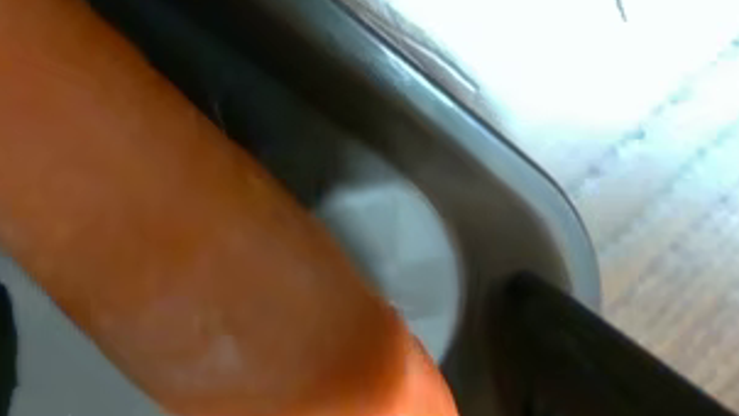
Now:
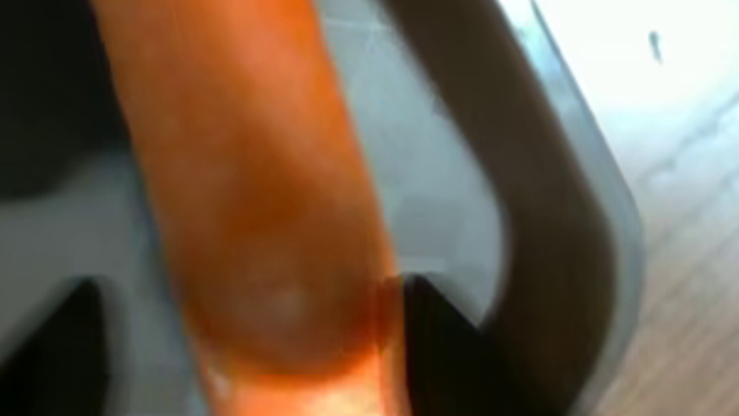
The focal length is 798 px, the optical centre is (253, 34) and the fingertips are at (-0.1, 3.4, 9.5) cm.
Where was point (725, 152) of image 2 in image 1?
[698, 120]
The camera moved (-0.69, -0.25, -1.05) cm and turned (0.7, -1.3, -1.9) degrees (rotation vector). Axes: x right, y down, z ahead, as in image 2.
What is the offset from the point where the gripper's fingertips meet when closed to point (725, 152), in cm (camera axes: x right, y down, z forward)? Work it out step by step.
Same point in image 1: (698, 120)
Lens distortion: small
Corrected for the turn = (698, 120) rotated by (-0.7, 1.3, 1.9) degrees = (719, 146)
Disparity in x = 719 - 725 = -6 px, too small to triangulate
Estimated depth ~ 12.6 cm
Right of the camera = (x - centre x) * depth / focal length = (725 - 253) * 12.6 / 798 = 7.5 cm
Down from the camera = (y - centre y) * depth / focal length = (152 - 34) * 12.6 / 798 = 1.9 cm
Offset = (right, down, depth) - fingertips = (7.5, 1.9, 12.6) - (-0.1, 3.4, 9.5) = (7.6, -1.5, 3.1) cm
Would the fingertips close on that exact spot? no
